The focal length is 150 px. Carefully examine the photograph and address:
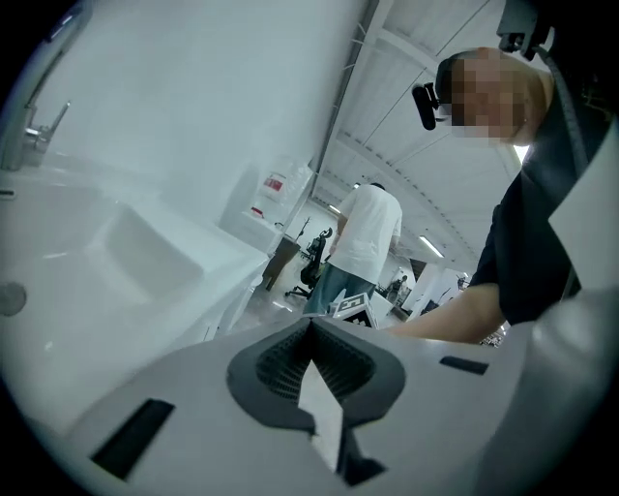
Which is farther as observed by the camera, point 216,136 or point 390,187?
point 390,187

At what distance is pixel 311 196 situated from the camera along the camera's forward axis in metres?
5.123

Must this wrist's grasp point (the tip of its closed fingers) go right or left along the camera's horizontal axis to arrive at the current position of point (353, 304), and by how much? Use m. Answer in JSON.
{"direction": "right", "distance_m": 0.071}

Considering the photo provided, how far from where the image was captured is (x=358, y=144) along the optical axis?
7.906 ft

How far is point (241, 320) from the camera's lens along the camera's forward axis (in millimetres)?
1169

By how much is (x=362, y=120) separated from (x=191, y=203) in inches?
104.03

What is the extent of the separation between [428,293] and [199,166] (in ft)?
22.820

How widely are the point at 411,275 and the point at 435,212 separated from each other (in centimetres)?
336.8

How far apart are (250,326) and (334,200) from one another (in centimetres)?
479.8

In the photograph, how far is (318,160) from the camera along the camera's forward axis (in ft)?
11.506

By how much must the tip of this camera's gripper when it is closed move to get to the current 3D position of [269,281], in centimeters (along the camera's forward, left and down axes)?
(186.5, 58.7, 42.7)

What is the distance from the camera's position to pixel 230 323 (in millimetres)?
927

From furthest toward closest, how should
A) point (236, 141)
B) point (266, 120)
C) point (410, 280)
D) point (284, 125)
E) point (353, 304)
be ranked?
point (410, 280) → point (284, 125) → point (266, 120) → point (236, 141) → point (353, 304)

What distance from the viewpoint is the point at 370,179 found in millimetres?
3335

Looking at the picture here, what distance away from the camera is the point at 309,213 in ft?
17.204

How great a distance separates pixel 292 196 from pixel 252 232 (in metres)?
0.359

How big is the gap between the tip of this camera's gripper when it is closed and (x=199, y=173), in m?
0.800

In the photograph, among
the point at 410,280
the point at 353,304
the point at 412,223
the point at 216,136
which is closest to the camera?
the point at 353,304

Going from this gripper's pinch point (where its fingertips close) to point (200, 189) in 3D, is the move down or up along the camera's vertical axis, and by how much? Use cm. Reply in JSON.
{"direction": "up", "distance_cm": 34.9}

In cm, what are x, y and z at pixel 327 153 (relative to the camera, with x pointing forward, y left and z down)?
(296.3, -37.9, -212.4)

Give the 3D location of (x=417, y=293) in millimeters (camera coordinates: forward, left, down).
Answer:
(4900, -4233, 1822)

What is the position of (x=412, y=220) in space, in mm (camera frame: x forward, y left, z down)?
(3884, -3101, -818)

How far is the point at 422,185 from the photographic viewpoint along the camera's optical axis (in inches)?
93.90

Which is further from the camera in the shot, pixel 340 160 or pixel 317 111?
pixel 340 160

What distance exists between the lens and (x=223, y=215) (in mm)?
975

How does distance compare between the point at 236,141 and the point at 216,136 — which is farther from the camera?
the point at 236,141

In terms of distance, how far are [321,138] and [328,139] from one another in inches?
13.68
